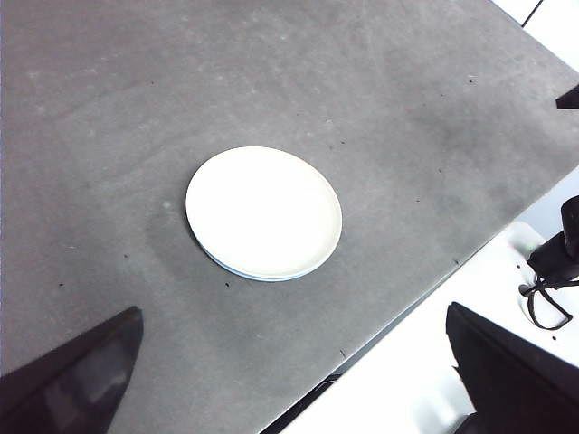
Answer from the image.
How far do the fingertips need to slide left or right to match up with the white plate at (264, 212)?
4.3 centimetres left
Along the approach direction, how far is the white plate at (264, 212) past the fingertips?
40.6 centimetres
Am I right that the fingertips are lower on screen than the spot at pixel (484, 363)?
no
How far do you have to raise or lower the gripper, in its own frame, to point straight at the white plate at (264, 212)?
11.4 centimetres down
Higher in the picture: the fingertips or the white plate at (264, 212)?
the white plate at (264, 212)
